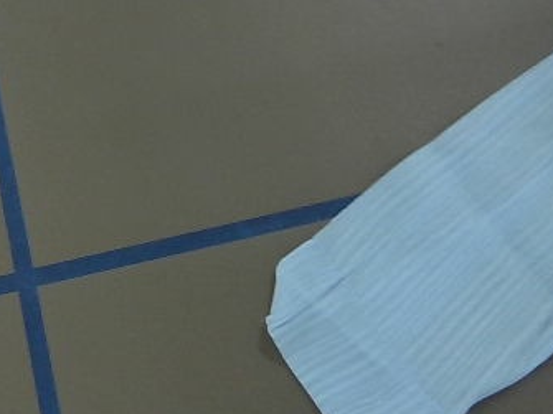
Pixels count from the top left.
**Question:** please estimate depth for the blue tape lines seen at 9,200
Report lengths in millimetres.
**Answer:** 403 mm or so.

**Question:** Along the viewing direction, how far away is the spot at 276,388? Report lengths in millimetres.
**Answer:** I'd say 401 mm.

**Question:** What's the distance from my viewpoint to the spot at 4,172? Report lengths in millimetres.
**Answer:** Close to 406 mm.

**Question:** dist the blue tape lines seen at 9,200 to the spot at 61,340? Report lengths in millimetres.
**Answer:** It comes to 81 mm.

